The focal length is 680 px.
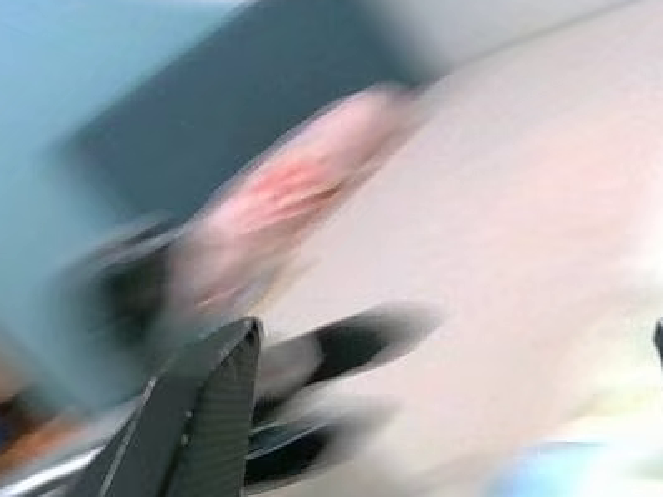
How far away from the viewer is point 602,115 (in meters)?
0.79

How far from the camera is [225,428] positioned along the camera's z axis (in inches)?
3.62

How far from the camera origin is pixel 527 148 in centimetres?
83.7

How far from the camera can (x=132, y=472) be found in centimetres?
7.4

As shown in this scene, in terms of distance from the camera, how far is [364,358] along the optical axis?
1.014 feet

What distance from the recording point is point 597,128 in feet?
2.56

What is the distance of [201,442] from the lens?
0.270 ft

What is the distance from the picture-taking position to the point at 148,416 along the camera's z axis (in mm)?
82

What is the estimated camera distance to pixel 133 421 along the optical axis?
0.272ft
